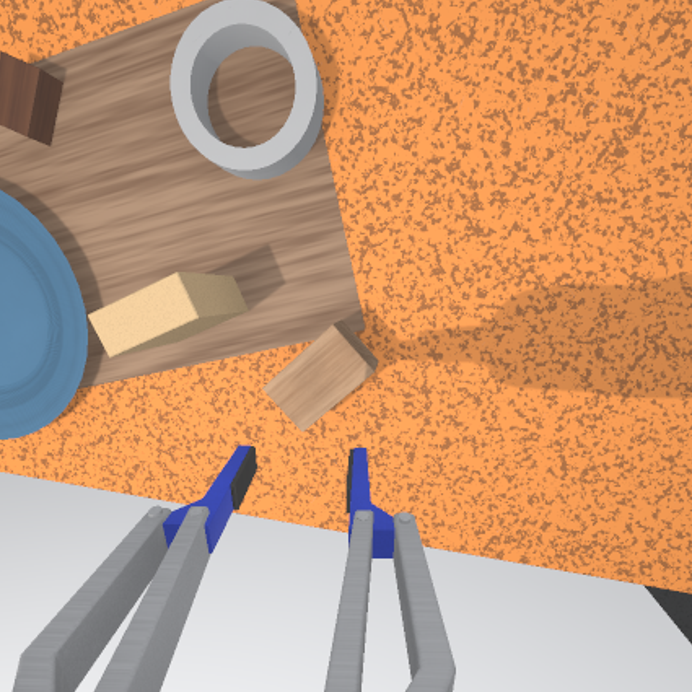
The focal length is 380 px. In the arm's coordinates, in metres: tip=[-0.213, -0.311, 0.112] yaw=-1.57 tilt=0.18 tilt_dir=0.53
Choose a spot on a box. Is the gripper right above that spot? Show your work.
Box: pixel (166, 311)
Spot straight below the gripper: (337, 401)
Error right in the image ≈ -0.105 m
Error up in the image ≈ 0.065 m
Image right, in the arm's axes = (cos(yaw), sin(yaw)) = (cos(-1.57), sin(-1.57)) = (0.001, -1.000)
Image up, in the arm's axes = (-sin(yaw), cos(yaw)) = (1.000, 0.001)
Move = error right × image right + error up × image up = -0.105 × (0.001, -1.000) + 0.065 × (1.000, 0.001) = (0.065, 0.105) m
Target = tip + move = (-0.213, -0.311) + (0.065, 0.105) = (-0.148, -0.206) m
Length of the move = √(0.065² + 0.105²) = 0.123 m
Lined up (within 0.02 m)? 0.123 ≥ 0.02, so no
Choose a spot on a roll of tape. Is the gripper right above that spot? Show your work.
Roll of tape: pixel (205, 57)
Spot straight below the gripper: (337, 401)
Error right in the image ≈ -0.101 m
Error up in the image ≈ 0.240 m
Image right, in the arm's axes = (cos(yaw), sin(yaw)) = (cos(-1.57), sin(-1.57)) = (0.001, -1.000)
Image up, in the arm's axes = (-sin(yaw), cos(yaw)) = (1.000, 0.001)
Move = error right × image right + error up × image up = -0.101 × (0.001, -1.000) + 0.240 × (1.000, 0.001) = (0.240, 0.101) m
Target = tip + move = (-0.213, -0.311) + (0.240, 0.101) = (0.027, -0.210) m
Length of the move = √(0.240² + 0.101²) = 0.260 m
Lined up (within 0.02 m)? 0.260 ≥ 0.02, so no
